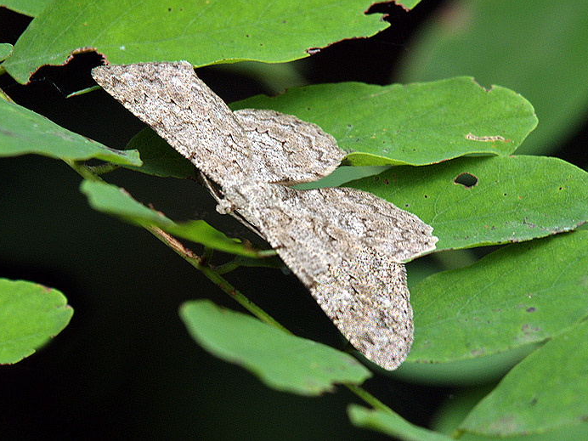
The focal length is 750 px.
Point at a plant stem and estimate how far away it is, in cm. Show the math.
Position in the image: (225, 284)
Edges: (70, 161), (393, 411)
Apparent span = sqrt((393 - 70)^2 + (411 - 161)^2) = 408 px
Actual span: about 3.9 cm
Depth = focal length * actual span / apparent span = 750 * 3.9 / 408 = 7.2 cm
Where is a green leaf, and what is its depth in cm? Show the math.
Position in the image: (409, 118)
Edges: (231, 105), (534, 126)
Apparent span = sqrt((534 - 231)^2 + (126 - 105)^2) = 304 px
Actual span: about 3.4 cm
Depth = focal length * actual span / apparent span = 750 * 3.4 / 304 = 8.4 cm
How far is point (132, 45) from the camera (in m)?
0.08
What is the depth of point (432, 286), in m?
0.08
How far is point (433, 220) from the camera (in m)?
0.08
